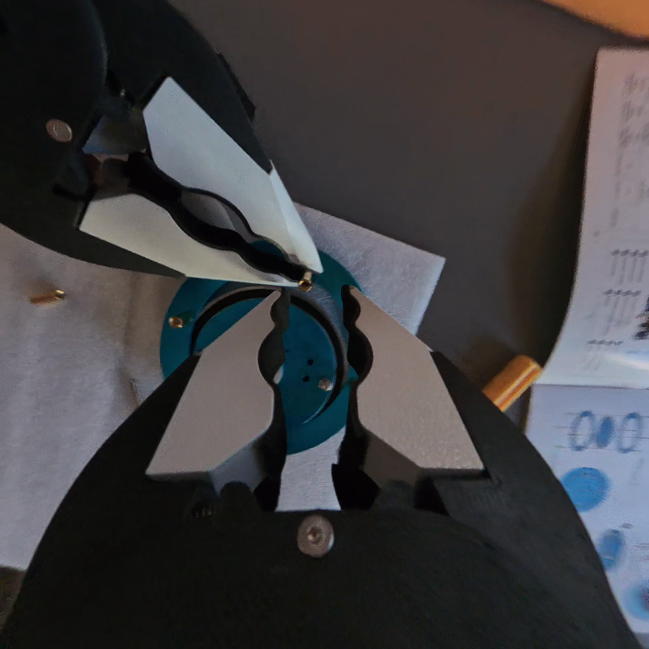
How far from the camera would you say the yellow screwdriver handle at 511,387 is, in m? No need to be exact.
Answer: Close to 0.20 metres.
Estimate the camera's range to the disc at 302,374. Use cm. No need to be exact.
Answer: About 18 centimetres from the camera.
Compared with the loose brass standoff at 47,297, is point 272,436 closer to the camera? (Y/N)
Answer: Y
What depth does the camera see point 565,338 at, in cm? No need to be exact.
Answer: Estimated at 20 centimetres.
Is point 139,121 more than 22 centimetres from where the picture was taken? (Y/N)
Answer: N
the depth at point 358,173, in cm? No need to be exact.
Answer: 18 centimetres.
